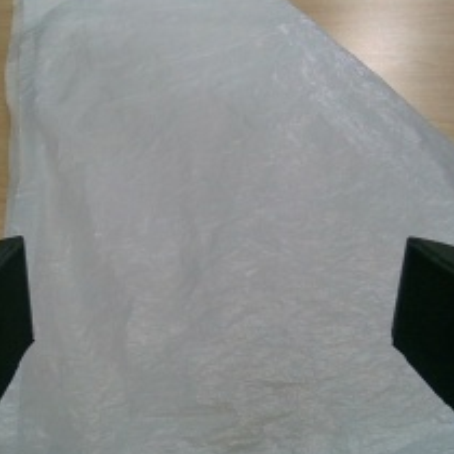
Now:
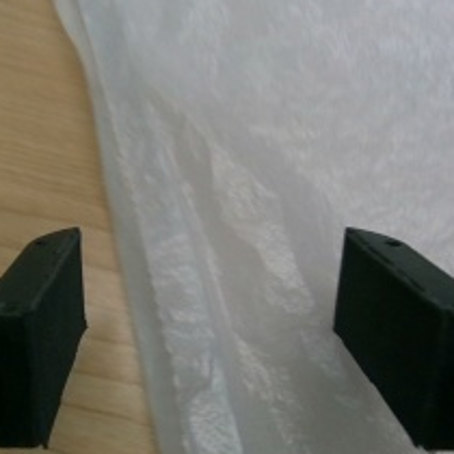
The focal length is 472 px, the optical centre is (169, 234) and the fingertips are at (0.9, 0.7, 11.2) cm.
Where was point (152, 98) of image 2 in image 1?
[41, 128]
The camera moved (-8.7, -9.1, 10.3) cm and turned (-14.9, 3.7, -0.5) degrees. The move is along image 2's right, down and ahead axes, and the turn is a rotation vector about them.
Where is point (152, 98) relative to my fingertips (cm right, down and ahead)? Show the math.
In image 1: (41, 128)
Lens distortion: small
Corrected for the turn = (41, 128) rotated by (14.9, -3.7, 0.5) degrees = (-6, -18)
Disparity in x = -6 - 152 = -158 px
Pixels from centre = -6 - 169 = -175 px
Depth = (focal length * move right - pixels from centre * move ahead) / disparity = (472 * (-8.7) - (-175) * 10.3) / (-158) = (-4106.4 - (-1802.5)) / (-158) = -2303.9 / (-158) = 14.6 cm
Right of the camera = (x - centre x) * depth / focal length = (152 - 169) * 14.6 / 472 = -0.5 cm
Down from the camera = (y - centre y) * depth / focal length = (98 - 234) * 14.6 / 472 = -4.2 cm
From the fingertips = (right, down, depth) - fingertips = (-0.5, -4.2, 14.6) - (0.9, 0.7, 11.2) = (-1.4, -4.9, 3.4) cm
Between the fingers? no
